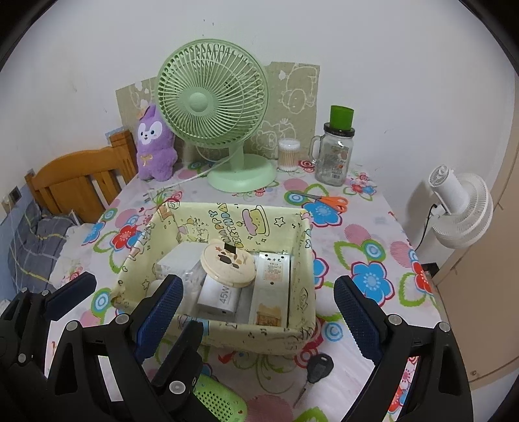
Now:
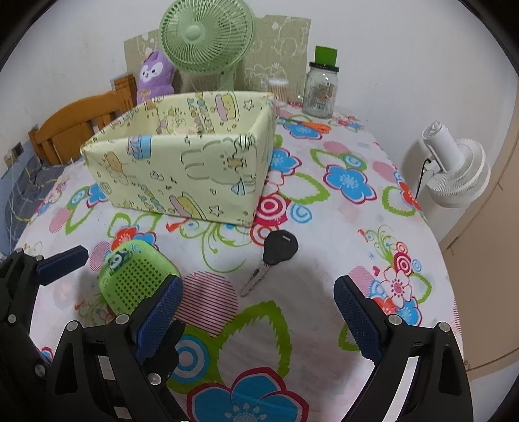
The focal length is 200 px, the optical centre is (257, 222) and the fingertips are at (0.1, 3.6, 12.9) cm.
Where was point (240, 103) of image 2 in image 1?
[270, 220]
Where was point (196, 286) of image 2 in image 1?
[258, 407]
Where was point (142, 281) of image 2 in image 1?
[214, 411]
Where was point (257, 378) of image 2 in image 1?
out of view
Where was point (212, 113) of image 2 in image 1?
[239, 227]
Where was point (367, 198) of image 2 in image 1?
[386, 297]
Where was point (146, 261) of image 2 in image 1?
[212, 393]
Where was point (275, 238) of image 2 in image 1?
[315, 362]
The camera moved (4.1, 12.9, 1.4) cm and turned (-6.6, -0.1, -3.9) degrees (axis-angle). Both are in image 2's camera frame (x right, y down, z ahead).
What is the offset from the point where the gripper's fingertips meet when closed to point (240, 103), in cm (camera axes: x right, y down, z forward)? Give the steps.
Same point in image 1: (270, 220)
Lens distortion: too large to triangulate
Estimated depth ≈ 23.4 cm
Right of the camera ≈ -2.3 cm
Down from the camera ≈ -15.9 cm
From the fingertips = (right, down, depth) − fingertips = (-2.3, -15.9, 23.4) − (0.1, 3.6, 12.9) = (-2.4, -19.5, 10.5) cm
Between the fingers? no
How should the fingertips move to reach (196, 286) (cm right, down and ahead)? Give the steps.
Same point in image 1: (258, 407)
Lens distortion: too large to triangulate
Estimated depth ≈ 15.9 cm
Right of the camera ≈ -5.2 cm
Down from the camera ≈ 5.5 cm
From the fingertips = (right, down, depth) − fingertips = (-5.2, 5.5, 15.9) − (0.1, 3.6, 12.9) = (-5.3, 1.9, 3.0) cm
Between the fingers? no
